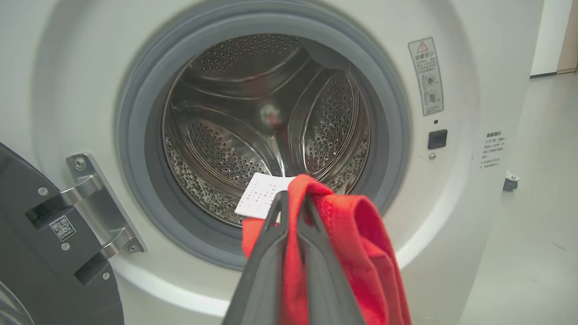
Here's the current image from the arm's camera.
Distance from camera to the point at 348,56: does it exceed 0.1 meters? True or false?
True.
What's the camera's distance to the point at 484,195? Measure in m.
0.288 meters.
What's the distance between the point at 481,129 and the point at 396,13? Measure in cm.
15.8 centimeters.
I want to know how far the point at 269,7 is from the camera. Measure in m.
0.216 meters.
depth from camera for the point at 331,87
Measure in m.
0.568 meters.
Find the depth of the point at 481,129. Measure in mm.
248 millimeters.
